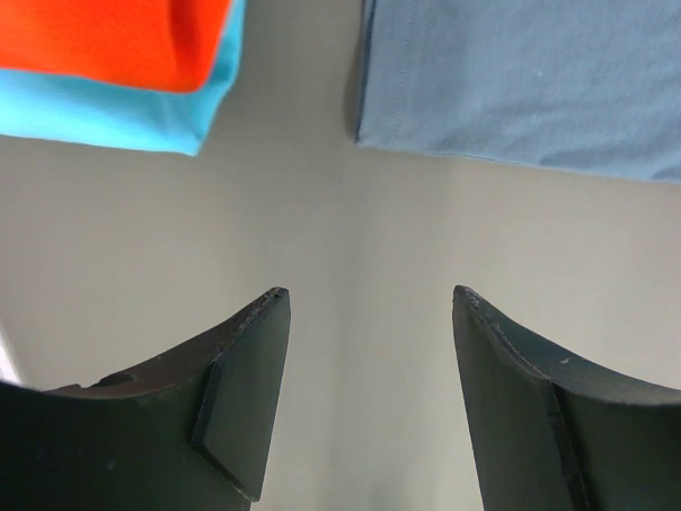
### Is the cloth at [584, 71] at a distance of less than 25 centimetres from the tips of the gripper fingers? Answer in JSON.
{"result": true}

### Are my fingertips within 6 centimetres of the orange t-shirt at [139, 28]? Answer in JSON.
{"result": false}

